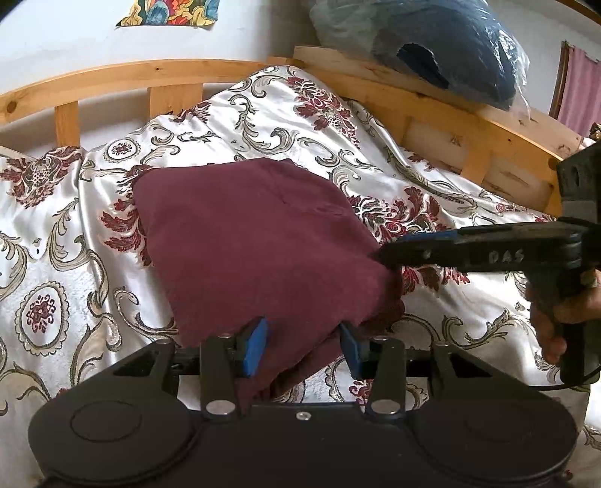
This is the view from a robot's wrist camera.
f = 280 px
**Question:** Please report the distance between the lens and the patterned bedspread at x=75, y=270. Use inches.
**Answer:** 8.2 inches

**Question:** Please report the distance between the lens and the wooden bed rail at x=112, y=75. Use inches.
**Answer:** 12.7 inches

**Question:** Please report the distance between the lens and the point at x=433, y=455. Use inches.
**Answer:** 1.6 inches

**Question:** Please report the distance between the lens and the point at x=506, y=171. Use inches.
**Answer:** 16.5 inches

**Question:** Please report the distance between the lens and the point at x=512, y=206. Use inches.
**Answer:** 14.9 inches

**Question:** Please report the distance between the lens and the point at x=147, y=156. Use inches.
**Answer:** 14.0 inches

